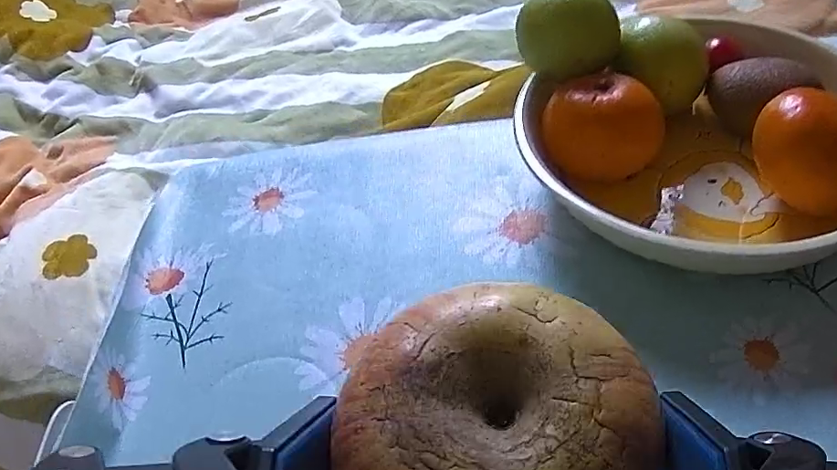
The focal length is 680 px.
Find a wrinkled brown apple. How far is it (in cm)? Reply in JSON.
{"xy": [497, 425], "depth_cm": 12.4}
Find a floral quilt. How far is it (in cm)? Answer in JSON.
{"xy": [20, 116], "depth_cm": 86.2}
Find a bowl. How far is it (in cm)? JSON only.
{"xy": [831, 67], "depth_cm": 34.4}
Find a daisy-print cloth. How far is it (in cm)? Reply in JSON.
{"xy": [244, 314], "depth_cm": 31.0}
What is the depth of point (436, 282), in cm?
30.9
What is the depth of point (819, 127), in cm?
26.9
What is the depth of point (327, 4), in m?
0.954
